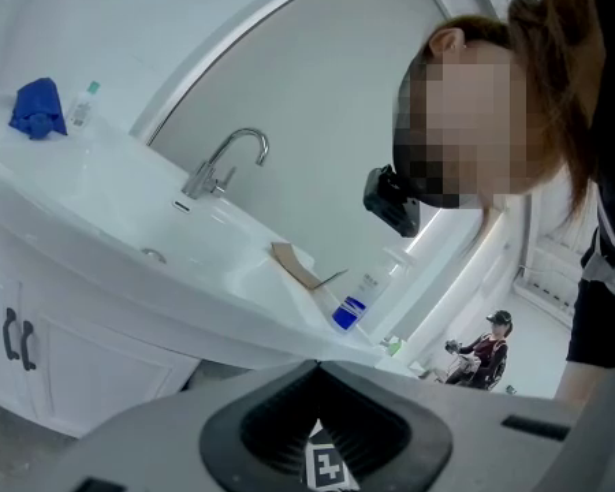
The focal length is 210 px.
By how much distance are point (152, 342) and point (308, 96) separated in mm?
932

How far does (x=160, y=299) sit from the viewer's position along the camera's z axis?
0.628ft

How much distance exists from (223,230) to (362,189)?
29.33 inches

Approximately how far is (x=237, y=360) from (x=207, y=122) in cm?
77.1

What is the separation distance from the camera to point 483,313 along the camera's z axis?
2522 millimetres

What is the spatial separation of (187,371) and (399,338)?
2196mm

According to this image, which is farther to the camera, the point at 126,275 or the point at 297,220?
the point at 297,220

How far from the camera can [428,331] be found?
2022 mm

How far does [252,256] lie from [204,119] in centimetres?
53.1

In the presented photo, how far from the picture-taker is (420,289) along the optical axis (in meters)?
1.387

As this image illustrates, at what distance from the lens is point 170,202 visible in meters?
0.483

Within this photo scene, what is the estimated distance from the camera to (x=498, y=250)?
1.991m

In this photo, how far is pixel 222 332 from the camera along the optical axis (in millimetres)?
237

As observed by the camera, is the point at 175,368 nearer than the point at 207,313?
No

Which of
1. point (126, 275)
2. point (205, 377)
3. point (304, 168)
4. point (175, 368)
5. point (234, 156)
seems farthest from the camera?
point (304, 168)

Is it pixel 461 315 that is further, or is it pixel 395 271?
pixel 461 315

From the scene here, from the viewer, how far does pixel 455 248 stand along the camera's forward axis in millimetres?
1387

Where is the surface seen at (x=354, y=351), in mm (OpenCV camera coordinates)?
(94, 214, 379)

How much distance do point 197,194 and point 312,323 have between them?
1.530 feet

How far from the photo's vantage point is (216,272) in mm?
561

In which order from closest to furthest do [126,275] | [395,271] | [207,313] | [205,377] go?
[126,275], [207,313], [205,377], [395,271]

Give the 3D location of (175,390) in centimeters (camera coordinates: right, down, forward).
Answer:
(-24.0, 25.2, 28.5)

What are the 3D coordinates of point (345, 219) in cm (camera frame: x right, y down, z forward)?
(19.6, -14.2, 107.2)
